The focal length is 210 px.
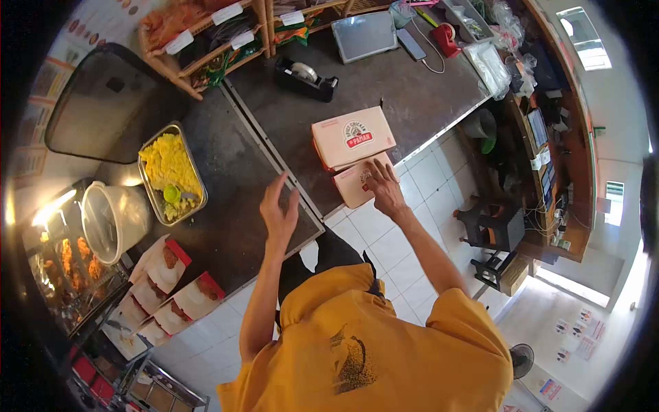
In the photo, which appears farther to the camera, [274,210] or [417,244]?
[417,244]

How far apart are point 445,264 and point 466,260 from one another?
6.363 feet

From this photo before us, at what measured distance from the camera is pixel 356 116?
47.0 cm

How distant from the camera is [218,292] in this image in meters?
0.608

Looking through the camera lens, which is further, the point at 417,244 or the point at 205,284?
the point at 205,284

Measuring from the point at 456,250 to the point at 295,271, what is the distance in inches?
66.22

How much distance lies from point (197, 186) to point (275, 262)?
354 mm

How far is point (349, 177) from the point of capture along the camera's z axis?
605mm

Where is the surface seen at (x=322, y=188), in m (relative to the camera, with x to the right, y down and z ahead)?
(-0.039, -0.052, 0.663)

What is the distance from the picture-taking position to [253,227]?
0.625 metres

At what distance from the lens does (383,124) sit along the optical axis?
48.4 centimetres

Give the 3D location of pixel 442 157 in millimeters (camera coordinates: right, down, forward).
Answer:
(938, -414, 1657)

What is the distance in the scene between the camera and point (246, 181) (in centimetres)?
60.4

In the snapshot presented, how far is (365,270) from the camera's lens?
0.574 m

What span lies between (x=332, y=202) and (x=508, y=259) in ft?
6.530

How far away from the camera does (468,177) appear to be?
163.6 centimetres

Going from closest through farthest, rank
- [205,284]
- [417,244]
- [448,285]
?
[448,285], [417,244], [205,284]

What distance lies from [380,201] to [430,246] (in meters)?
0.184

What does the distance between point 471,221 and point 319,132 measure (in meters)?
1.717

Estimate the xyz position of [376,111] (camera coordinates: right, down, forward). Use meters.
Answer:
(0.102, -0.228, 0.478)

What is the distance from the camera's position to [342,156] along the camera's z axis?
473 mm

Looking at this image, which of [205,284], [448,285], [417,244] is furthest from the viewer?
[205,284]
